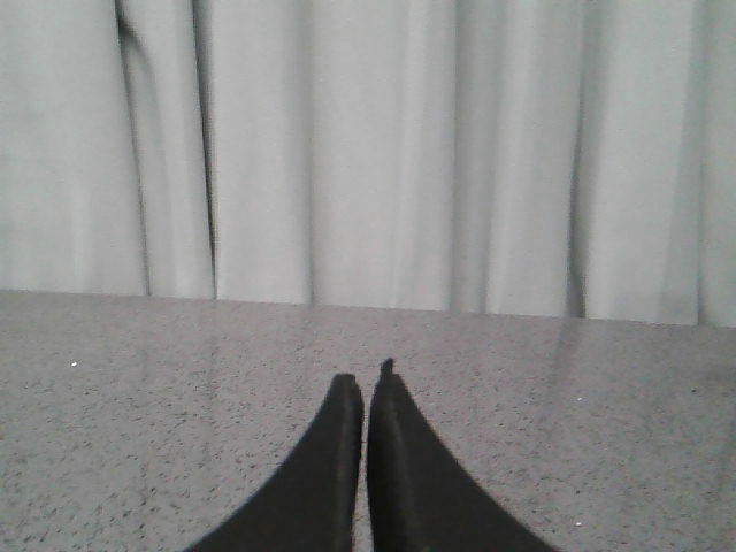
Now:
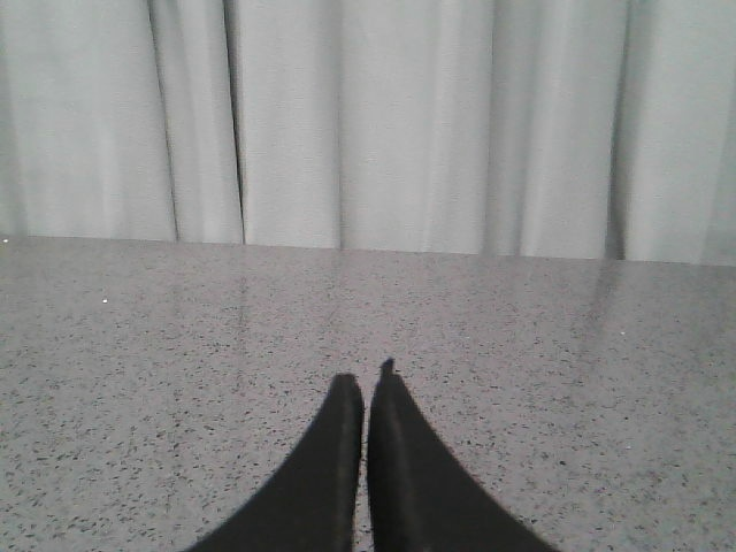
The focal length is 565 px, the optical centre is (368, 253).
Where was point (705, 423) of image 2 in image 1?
[652, 495]
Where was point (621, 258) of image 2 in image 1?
[581, 316]
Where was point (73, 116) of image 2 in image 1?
[47, 174]
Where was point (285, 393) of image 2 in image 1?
[251, 468]
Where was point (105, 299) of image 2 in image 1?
[74, 362]
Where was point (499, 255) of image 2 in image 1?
[465, 312]
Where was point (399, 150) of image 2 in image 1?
[369, 210]
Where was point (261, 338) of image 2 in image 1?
[229, 406]
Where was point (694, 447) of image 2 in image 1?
[640, 521]
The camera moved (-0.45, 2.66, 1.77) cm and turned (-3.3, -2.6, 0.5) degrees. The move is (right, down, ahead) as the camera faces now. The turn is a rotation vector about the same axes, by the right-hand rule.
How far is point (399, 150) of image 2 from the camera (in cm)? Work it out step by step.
In image 1: (369, 210)
Lens distortion: small
Without the rotation = (369, 210) rotated by (3.3, 2.6, -0.5) degrees = (394, 177)
Disparity in y = 177 - 150 = 27 px
Pixels from centre = 177 - 253 = -76 px
Depth = (focal length × move down - pixels from centre × move ahead) / disparity = (565 × 2.66 - (-76) × 1.77) / 27 = (1502.9 - (-134.52)) / 27 = 1637.42 / 27 = 60.6 cm
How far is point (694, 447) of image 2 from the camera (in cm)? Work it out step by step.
In image 1: (640, 521)
Lens distortion: small
Without the rotation = (640, 521) rotated by (3.3, 2.6, -0.5) degrees = (667, 485)
Disparity in y = 485 - 447 = 38 px
Pixels from centre = 485 - 253 = 232 px
Depth = (focal length × move down - pixels from centre × move ahead) / disparity = (565 × 2.66 - 232 × 1.77) / 38 = (1502.9 - 410.64) / 38 = 1092.26 / 38 = 28.7 cm
